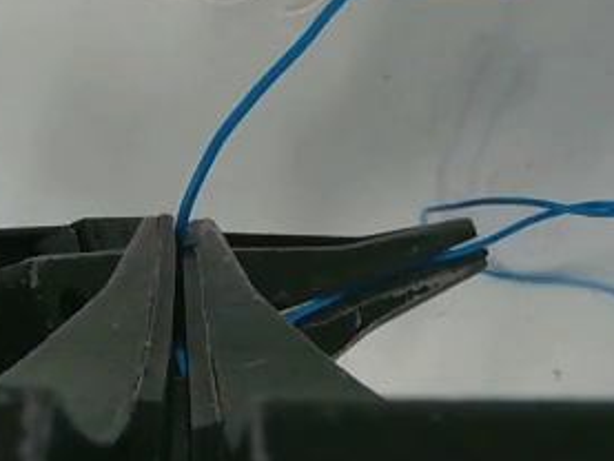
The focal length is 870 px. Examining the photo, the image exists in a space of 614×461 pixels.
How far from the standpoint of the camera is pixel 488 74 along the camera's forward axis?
27.5cm

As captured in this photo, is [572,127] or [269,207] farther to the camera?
[269,207]

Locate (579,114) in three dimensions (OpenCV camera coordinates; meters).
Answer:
(0.079, -0.035, 0.265)

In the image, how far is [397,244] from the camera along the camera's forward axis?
20.9cm

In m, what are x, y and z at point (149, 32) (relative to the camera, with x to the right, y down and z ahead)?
(-0.063, -0.080, 0.339)

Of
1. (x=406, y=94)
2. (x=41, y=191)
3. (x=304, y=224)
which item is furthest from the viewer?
(x=41, y=191)

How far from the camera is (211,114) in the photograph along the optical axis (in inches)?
13.11

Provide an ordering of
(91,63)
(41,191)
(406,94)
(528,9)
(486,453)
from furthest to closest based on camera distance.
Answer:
1. (41,191)
2. (91,63)
3. (406,94)
4. (528,9)
5. (486,453)

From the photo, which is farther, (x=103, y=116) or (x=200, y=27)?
(x=103, y=116)

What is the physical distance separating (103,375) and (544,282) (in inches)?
8.73

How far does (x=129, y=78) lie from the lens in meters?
0.350

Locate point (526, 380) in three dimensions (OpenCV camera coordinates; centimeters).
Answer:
(6.9, 4.7, 29.5)

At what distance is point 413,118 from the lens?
0.291 meters

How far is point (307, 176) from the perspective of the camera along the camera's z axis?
1.043 ft

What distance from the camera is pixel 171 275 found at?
0.114 m

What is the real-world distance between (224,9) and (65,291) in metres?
0.180

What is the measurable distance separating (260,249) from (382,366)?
0.460 feet

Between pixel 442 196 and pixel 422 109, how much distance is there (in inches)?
1.15

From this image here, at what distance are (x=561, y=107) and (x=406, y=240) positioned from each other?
8.7 cm

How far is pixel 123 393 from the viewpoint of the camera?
0.077 m

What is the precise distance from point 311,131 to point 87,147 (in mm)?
114

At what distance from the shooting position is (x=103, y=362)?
0.085 m

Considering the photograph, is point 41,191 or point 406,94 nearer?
point 406,94
